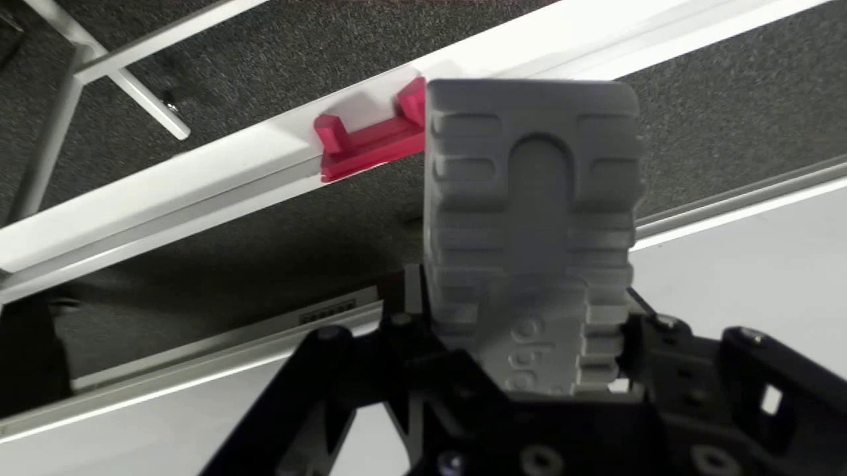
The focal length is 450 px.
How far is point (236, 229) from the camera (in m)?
1.675
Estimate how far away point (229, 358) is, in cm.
41.9
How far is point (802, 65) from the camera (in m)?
1.242
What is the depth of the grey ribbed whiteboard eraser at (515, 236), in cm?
12.4
